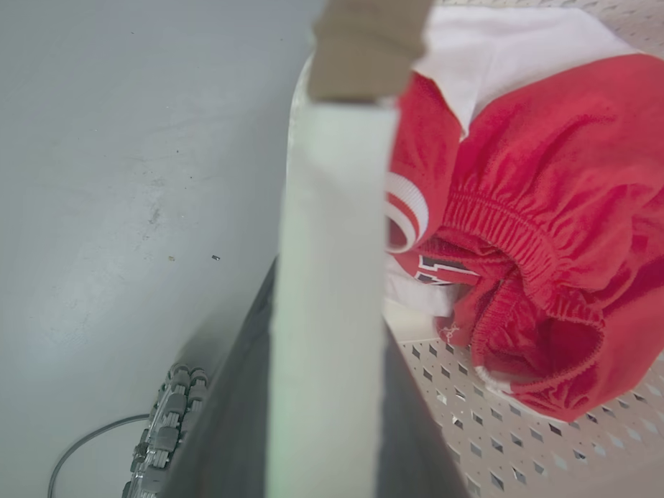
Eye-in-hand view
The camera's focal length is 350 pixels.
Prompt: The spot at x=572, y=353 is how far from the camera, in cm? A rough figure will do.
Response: From where the picture was taken, the spot at x=572, y=353 is about 24 cm away.

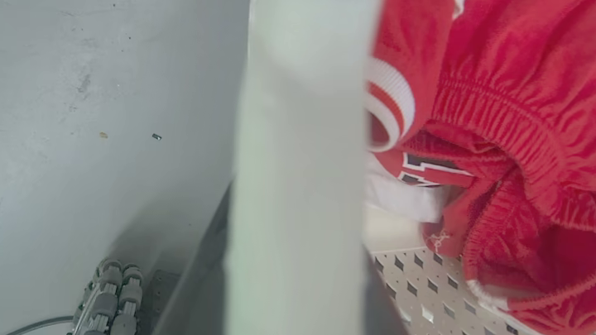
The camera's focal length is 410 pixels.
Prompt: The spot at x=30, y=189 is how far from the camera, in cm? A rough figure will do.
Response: From where the picture was taken, the spot at x=30, y=189 is about 38 cm away.

